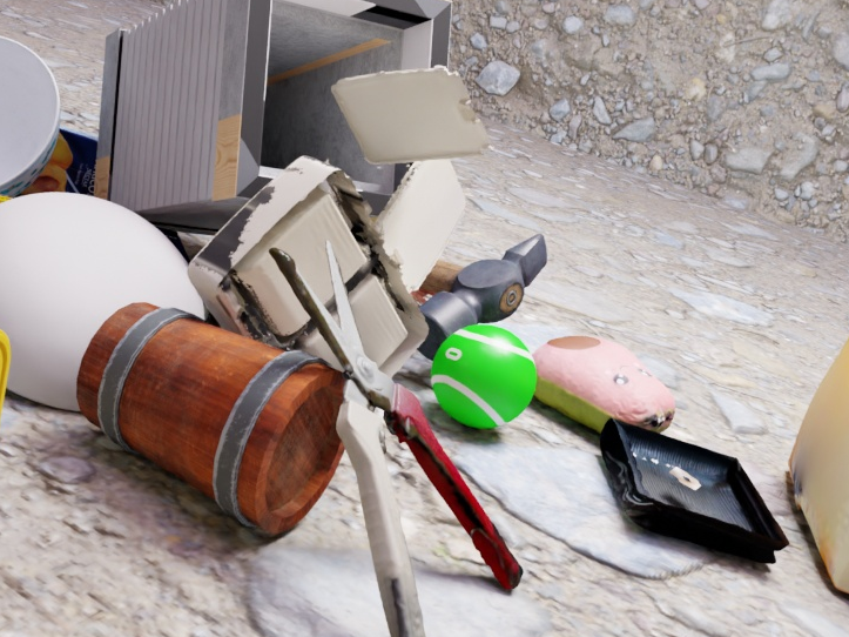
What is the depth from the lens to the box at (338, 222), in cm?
59.6
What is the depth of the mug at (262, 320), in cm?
74.1
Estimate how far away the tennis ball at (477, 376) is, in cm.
67.7
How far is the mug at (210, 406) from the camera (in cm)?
52.4
